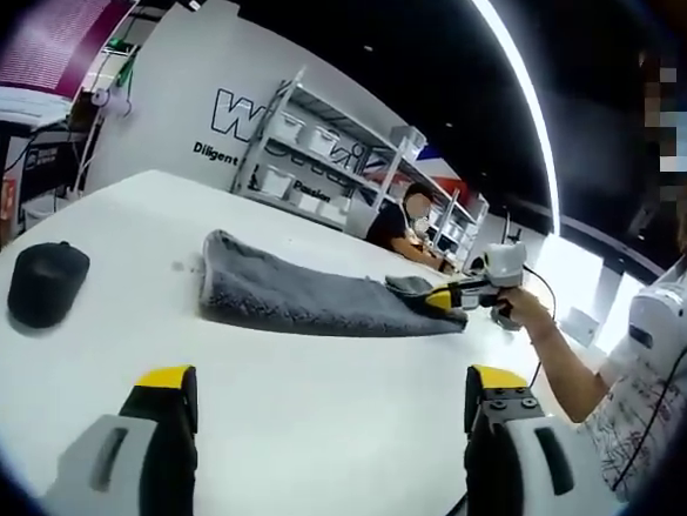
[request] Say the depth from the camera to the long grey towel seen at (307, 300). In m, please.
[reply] 0.283 m.
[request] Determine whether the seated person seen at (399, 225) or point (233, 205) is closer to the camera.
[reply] Point (233, 205) is the nearer one.
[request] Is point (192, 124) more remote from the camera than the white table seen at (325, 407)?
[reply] Yep
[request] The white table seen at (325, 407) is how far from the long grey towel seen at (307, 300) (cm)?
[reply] They're about 14.2 cm apart.
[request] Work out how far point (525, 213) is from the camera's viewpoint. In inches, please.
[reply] It's roughly 190.7 in from the lens.
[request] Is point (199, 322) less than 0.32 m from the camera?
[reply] Yep
